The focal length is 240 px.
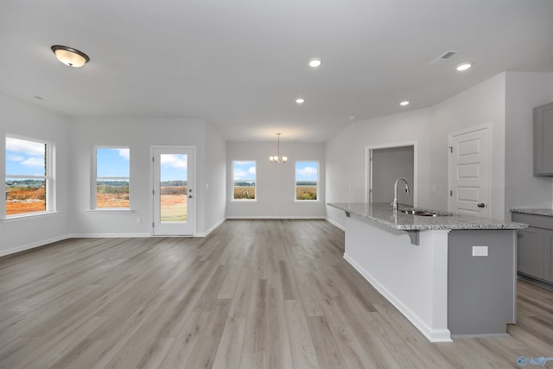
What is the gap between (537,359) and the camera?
1.68 m

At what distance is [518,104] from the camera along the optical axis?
11.0 feet

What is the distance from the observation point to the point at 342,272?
11.4 ft

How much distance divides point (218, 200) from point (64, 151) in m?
3.78

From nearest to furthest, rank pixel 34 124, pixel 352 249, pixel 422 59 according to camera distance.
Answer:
pixel 422 59 < pixel 352 249 < pixel 34 124

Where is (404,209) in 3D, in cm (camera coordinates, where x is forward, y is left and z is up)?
(306, -164, -32)

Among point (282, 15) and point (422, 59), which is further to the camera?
point (422, 59)

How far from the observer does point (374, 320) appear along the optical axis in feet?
7.43

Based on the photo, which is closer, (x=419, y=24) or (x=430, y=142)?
(x=419, y=24)

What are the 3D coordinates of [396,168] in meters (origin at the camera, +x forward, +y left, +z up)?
(7.43, -3.71, 0.51)

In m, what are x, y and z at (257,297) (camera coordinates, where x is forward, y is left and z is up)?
(2.71, 0.21, -1.28)

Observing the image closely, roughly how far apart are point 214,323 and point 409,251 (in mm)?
1962

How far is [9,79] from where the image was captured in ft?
11.6

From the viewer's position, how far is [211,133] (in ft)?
20.6

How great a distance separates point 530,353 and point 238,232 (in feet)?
17.8

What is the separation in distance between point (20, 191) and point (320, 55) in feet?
19.5

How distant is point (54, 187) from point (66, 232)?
110 cm

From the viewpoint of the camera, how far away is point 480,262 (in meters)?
2.05

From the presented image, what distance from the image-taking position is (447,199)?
174 inches

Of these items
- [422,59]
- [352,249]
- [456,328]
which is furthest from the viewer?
[352,249]

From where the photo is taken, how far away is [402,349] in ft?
6.15

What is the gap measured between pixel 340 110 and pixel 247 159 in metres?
4.40

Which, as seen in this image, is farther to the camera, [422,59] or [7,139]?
[7,139]
